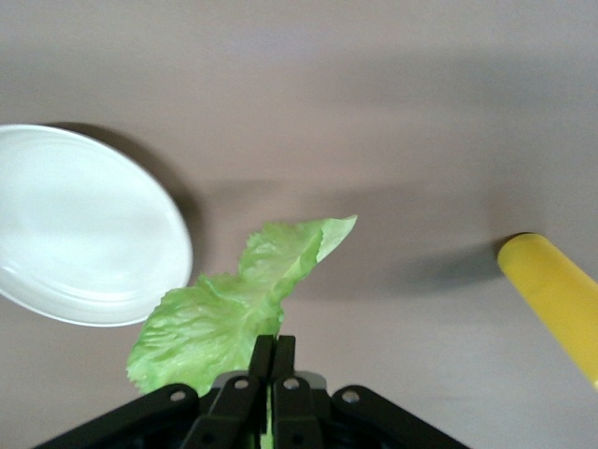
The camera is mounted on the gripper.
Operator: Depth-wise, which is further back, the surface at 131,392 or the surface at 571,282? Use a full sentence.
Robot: Of the two, the surface at 131,392 and the surface at 571,282, the farther is the surface at 131,392.
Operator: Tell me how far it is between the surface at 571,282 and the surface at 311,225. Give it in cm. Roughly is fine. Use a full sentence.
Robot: Between the surface at 571,282 and the surface at 311,225, the distance is 20 centimetres.
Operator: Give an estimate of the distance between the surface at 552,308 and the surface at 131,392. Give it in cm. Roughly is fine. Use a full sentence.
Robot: From the surface at 552,308 to the surface at 131,392 it is 46 centimetres.
